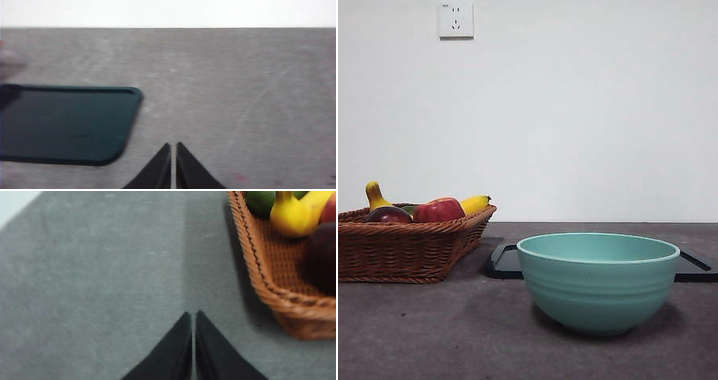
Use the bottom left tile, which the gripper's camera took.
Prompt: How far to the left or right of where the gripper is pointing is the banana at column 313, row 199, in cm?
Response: 13.9 centimetres to the right to line up with the banana at column 313, row 199.

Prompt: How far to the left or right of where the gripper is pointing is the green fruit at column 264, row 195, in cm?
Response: 9.0 centimetres to the right to line up with the green fruit at column 264, row 195.

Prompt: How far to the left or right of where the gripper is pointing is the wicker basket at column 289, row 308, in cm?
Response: 6.5 centimetres to the right to line up with the wicker basket at column 289, row 308.

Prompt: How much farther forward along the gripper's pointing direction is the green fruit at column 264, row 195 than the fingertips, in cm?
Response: The green fruit at column 264, row 195: 28.9 centimetres.

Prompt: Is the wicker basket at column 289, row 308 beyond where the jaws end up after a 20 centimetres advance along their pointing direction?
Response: No

